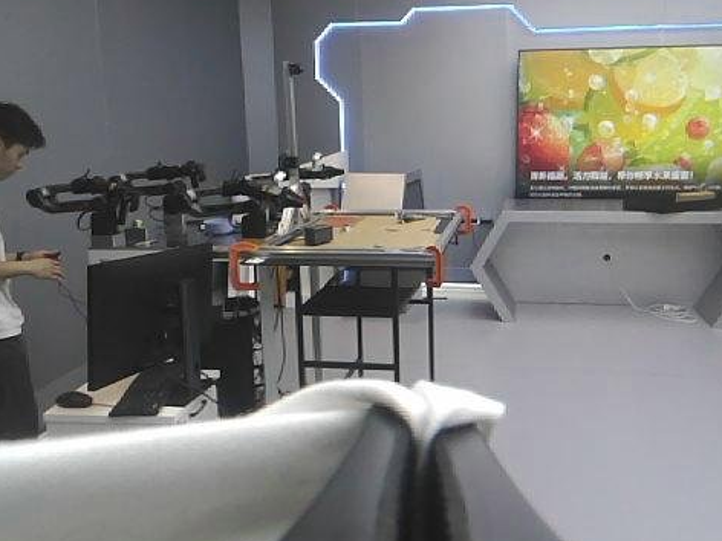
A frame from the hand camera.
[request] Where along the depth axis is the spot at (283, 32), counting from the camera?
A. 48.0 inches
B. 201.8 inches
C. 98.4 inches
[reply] B
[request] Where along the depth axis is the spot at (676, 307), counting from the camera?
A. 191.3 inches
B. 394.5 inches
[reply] A
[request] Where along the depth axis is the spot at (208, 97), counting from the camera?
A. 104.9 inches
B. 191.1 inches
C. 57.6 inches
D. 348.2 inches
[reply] B
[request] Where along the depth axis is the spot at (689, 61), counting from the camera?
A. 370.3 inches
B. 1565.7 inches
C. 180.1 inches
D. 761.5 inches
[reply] C
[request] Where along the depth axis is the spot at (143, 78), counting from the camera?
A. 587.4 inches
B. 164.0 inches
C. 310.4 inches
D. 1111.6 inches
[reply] B
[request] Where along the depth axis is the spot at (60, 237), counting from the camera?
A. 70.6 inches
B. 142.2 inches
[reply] B
